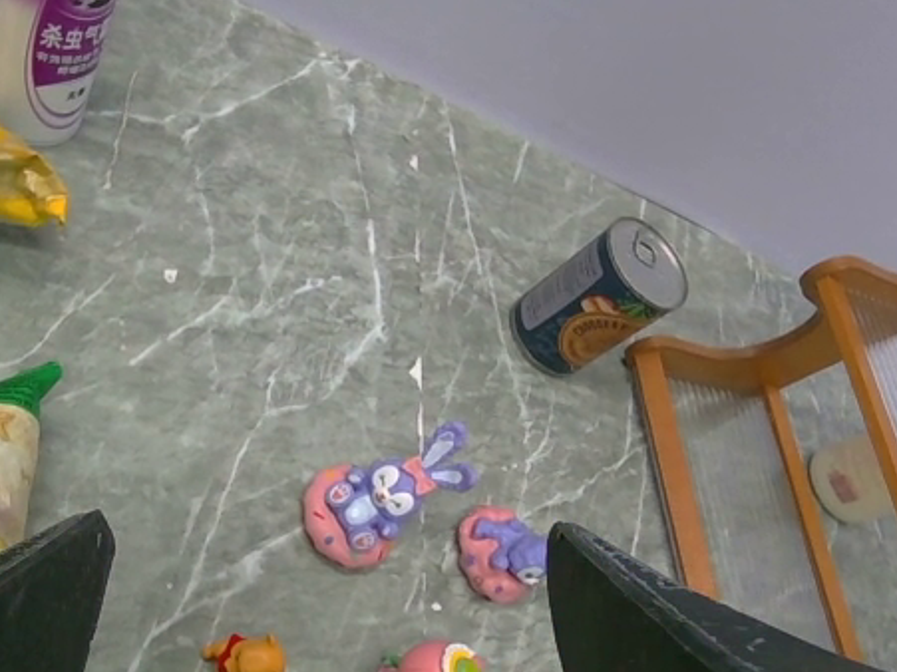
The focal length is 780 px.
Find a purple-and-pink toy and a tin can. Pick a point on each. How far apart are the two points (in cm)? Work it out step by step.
Purple-and-pink toy: pixel (360, 507), depth: about 44.0 cm
Tin can: pixel (625, 279), depth: about 51.4 cm
Gap across the image: about 22.8 cm
Depth gap = 51.4 - 44.0 = 7.4 cm
Total distance = sqrt(gap across the image^2 + depth gap^2) = sqrt(22.8^2 + 7.4^2) = 24.0 cm
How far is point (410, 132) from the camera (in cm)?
63.5
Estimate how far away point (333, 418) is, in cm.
49.0
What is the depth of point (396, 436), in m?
0.509
